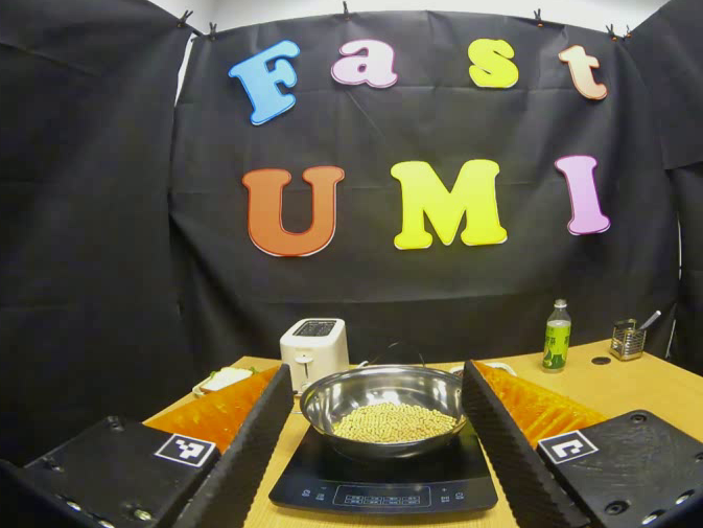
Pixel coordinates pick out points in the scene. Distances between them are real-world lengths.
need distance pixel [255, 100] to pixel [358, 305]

About 82.7 cm apart.

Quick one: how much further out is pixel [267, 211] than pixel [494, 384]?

The gap is 85.0 cm.

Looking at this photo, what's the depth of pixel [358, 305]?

It's roughly 96.1 cm from the lens.

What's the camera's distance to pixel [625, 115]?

About 75.3 cm from the camera.

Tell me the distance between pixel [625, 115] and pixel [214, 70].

I get 151.2 cm.

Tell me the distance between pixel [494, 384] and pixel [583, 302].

Roughly 96.3 cm.

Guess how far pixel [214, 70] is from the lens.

Close to 96.5 cm.

